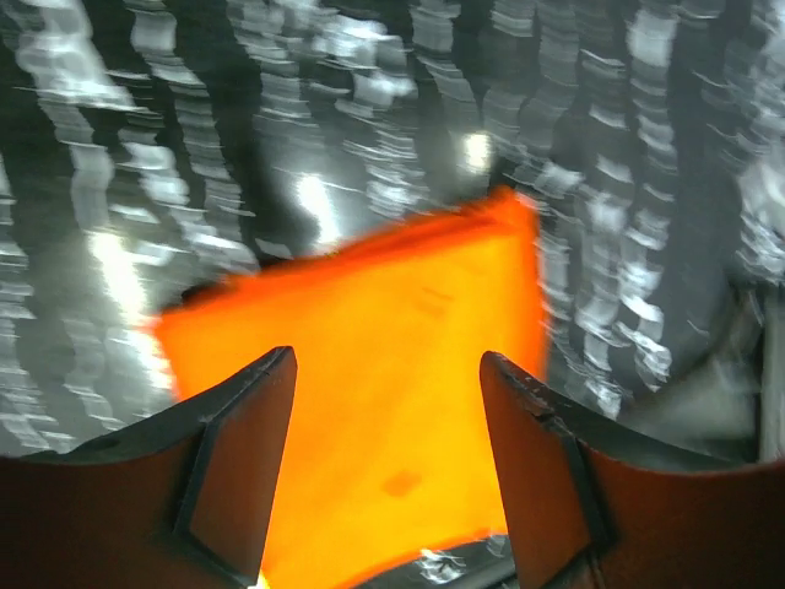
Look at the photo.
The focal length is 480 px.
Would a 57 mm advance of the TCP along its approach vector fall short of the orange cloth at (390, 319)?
Yes.
